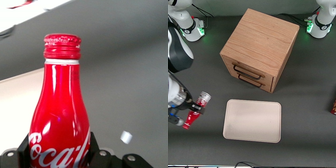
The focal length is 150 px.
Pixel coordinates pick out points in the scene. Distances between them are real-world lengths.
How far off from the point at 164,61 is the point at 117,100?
16.4 cm

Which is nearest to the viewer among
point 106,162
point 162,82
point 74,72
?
point 106,162

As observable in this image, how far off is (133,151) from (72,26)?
40.1 centimetres

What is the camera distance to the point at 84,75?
45.1 cm

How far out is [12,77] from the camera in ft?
1.520

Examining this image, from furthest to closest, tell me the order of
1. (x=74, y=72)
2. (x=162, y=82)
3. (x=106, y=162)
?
(x=162, y=82), (x=74, y=72), (x=106, y=162)

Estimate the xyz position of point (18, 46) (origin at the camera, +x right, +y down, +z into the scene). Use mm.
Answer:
(-205, -118, 462)

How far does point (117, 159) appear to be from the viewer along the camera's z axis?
0.109 metres

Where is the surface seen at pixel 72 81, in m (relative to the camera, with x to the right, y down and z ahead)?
(-0.009, -0.002, 0.115)

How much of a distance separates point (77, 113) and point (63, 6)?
0.425m

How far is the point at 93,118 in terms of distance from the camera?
0.453 m

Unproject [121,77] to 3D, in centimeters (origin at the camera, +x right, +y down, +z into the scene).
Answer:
(10.5, -1.7, 44.7)

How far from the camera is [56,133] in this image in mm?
108

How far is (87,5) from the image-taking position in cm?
44.8

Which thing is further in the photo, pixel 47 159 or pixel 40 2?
pixel 40 2

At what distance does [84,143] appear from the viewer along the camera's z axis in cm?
11.6

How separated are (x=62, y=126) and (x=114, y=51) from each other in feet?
1.219

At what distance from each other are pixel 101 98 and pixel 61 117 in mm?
348

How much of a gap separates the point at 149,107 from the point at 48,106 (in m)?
0.395

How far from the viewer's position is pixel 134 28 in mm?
441

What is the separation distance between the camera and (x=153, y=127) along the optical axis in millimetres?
445

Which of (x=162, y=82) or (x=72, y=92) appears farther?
(x=162, y=82)
